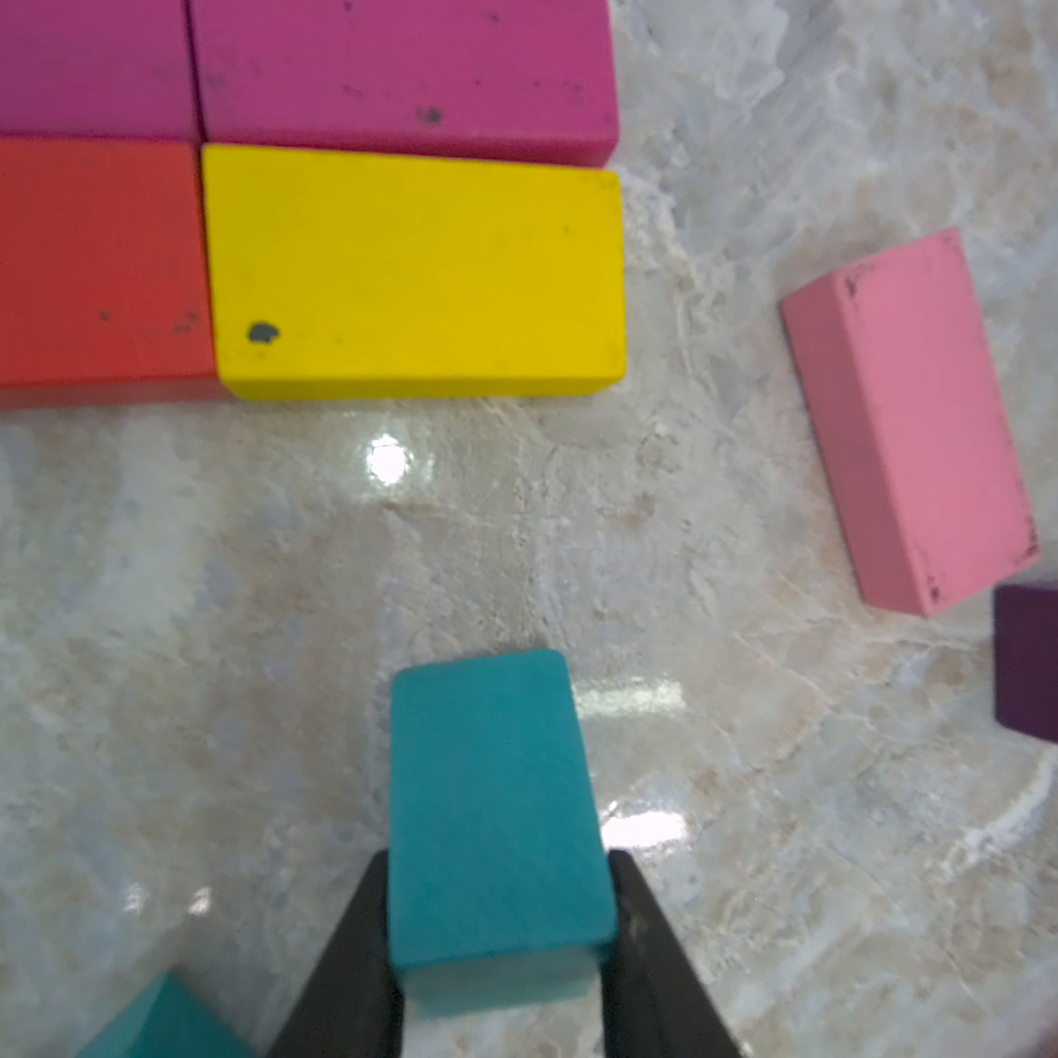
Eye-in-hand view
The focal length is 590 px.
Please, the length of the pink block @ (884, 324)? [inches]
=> 2.3 inches
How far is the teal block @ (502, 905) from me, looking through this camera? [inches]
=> 3.1 inches
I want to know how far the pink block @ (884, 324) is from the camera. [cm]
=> 10.3 centimeters
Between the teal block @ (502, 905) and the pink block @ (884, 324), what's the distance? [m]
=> 0.107 meters
